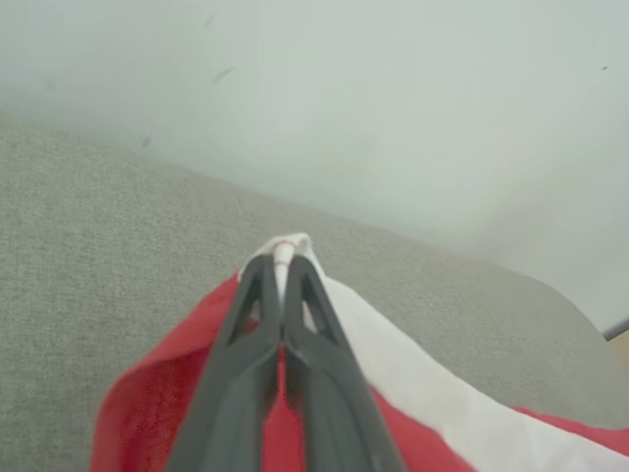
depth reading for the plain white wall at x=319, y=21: 41.3 cm
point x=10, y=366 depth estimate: 14.1 cm
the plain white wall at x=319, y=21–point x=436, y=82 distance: 14.7 cm
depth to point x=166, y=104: 41.5 cm
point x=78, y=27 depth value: 34.5 cm
